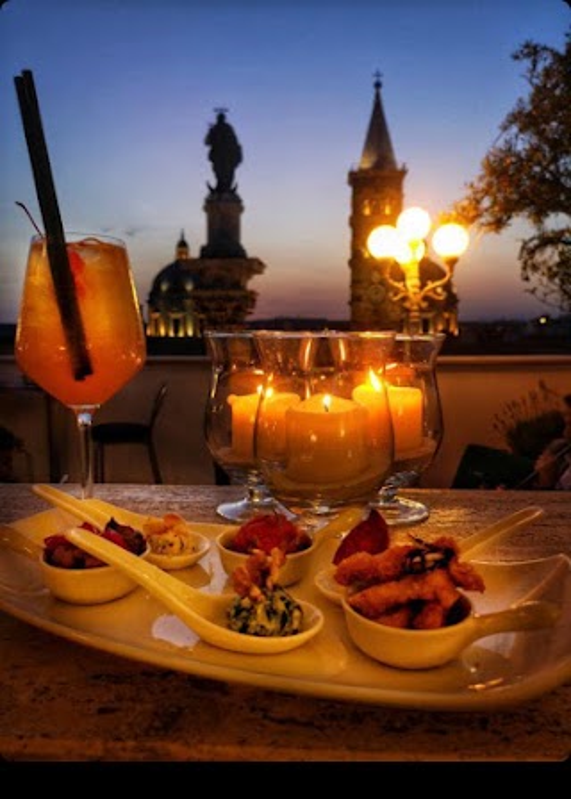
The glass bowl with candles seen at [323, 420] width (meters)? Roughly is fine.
Maybe 0.09 m.
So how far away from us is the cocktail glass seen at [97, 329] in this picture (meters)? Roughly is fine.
Roughly 0.78 m from the viewpoint.
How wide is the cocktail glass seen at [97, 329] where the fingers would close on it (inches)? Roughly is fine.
Somewhere near 3 in.
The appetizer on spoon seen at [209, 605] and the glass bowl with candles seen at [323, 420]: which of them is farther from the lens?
The glass bowl with candles.
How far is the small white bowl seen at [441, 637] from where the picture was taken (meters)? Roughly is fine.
Depth: 0.56 m.
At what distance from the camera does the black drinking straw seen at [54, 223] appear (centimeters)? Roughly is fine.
That's 72 cm.
